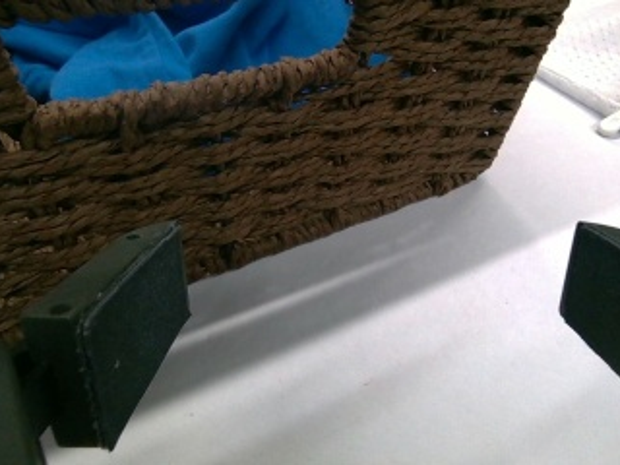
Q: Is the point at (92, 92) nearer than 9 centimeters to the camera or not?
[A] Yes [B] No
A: [B]
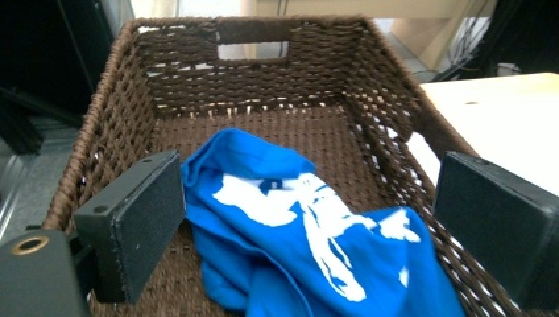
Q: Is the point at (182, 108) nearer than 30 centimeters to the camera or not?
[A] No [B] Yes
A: [A]
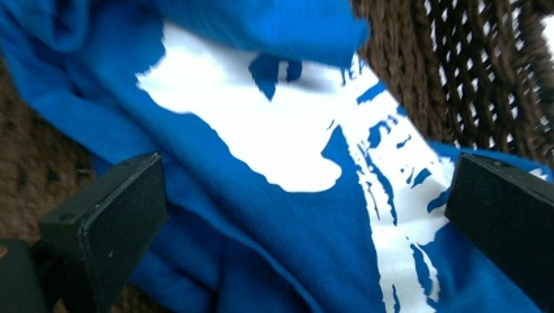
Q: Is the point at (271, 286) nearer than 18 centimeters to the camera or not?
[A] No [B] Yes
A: [B]
